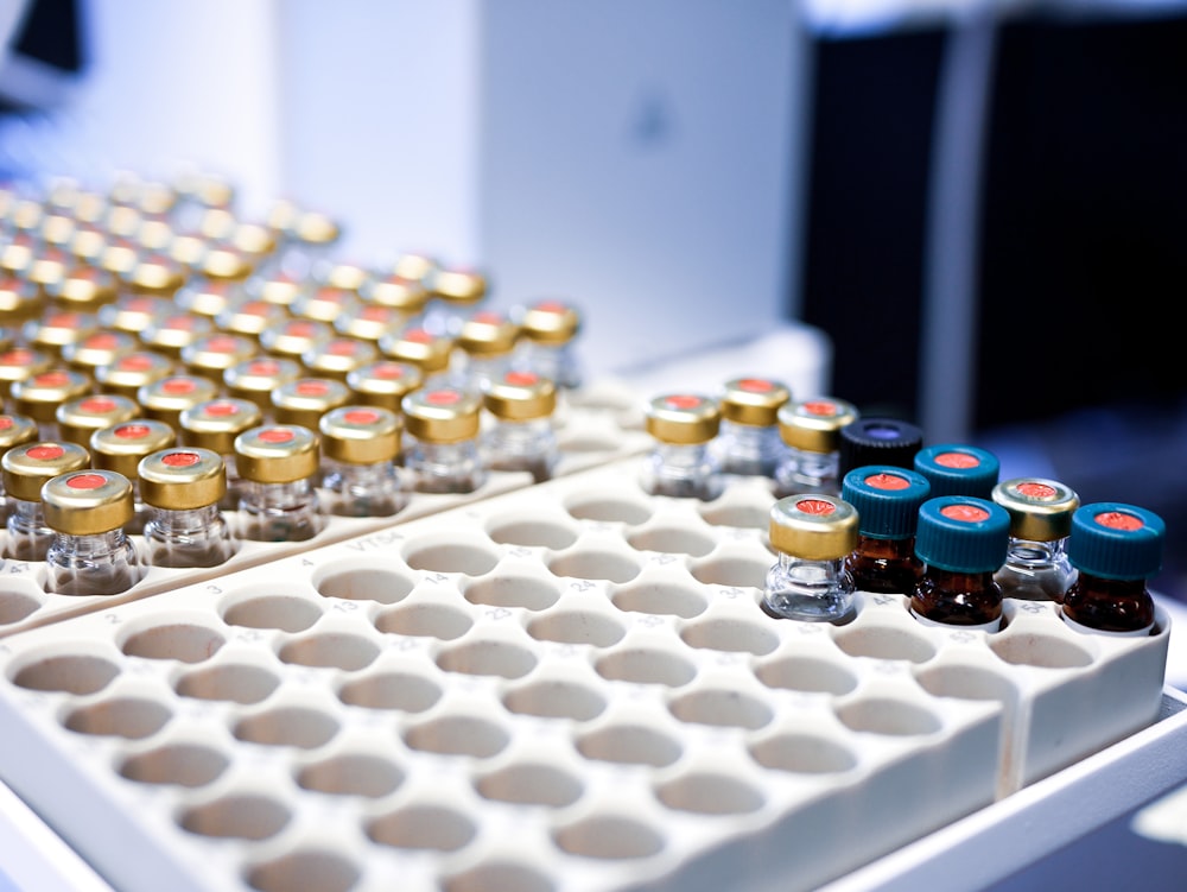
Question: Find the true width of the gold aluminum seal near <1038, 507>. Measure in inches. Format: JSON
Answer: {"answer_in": 0.4}

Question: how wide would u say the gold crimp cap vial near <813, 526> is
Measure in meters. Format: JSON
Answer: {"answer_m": 0.011}

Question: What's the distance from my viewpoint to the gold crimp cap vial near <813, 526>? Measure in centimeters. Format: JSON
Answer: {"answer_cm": 26.8}

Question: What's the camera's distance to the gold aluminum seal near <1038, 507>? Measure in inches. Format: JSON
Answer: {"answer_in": 10.9}

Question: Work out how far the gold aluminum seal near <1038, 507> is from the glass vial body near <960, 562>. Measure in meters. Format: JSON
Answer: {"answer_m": 0.020}

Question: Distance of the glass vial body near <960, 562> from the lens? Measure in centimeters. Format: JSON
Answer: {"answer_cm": 26.4}

